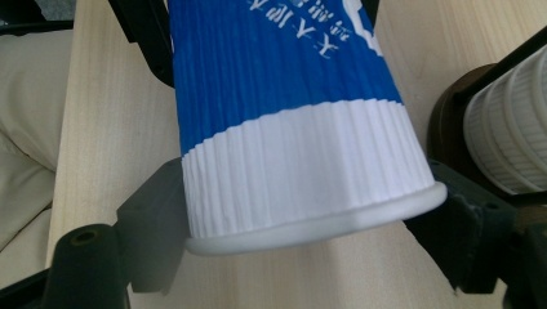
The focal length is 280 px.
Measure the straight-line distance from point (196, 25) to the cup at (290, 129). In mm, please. 34
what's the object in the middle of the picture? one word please cup
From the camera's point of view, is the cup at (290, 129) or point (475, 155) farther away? point (475, 155)
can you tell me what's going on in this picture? a blue and white paper cup is between the dark fingers of a gripper over a light wood table, with another white ridged object off to the right.
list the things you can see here cups, black gripper fingers, wooden tabletop
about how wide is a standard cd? about 12 cm
